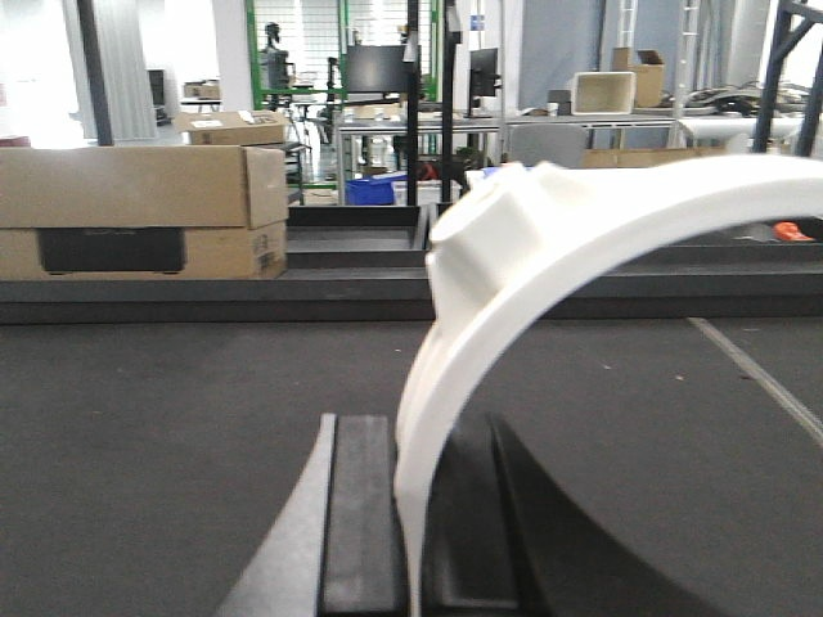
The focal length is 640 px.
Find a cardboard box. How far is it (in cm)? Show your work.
Location: (152, 185)
Edge pixels: (144, 147), (144, 226)
Size in the image = 226 - 147 = 79 px
Physical size ≈ 12.7 cm
Depth = focal length * physical size / size in the image = 640 * 12.7 / 79 = 102.9 cm
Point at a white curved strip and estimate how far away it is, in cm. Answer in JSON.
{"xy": [538, 232], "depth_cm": 8.2}
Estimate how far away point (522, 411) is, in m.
0.794
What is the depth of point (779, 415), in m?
0.769
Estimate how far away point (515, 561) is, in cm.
7.5
